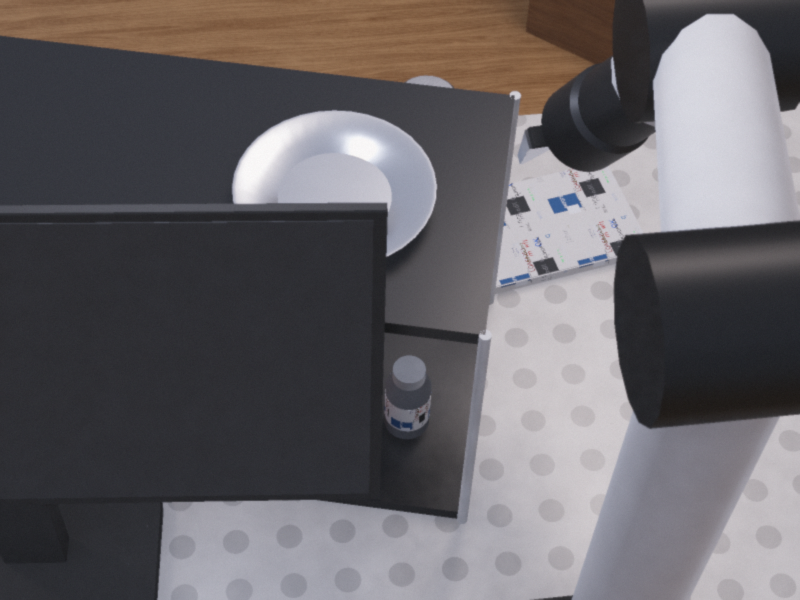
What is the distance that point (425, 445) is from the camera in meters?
1.41

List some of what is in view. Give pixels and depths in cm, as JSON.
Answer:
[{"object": "plate", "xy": [341, 168], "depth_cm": 122.6}]

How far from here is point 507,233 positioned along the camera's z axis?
156.6cm

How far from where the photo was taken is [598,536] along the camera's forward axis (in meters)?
1.01

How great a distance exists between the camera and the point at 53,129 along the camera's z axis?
1248mm

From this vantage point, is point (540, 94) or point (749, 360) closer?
point (749, 360)

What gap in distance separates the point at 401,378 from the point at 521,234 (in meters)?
0.28

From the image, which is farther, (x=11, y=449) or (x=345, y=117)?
(x=345, y=117)

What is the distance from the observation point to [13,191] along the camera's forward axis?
1.21 metres

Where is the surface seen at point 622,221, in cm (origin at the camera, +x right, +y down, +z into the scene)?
(23.5, -8.3, 157.9)

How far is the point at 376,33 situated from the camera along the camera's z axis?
9.495 ft

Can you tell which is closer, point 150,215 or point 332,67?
point 150,215

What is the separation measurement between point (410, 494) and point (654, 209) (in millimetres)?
443

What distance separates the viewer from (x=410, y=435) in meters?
1.41

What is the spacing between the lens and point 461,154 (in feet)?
4.08

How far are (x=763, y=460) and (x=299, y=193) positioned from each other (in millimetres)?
538

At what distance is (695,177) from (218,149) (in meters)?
0.51

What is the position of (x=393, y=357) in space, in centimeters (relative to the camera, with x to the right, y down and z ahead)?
(-0.6, 5.7, 147.1)
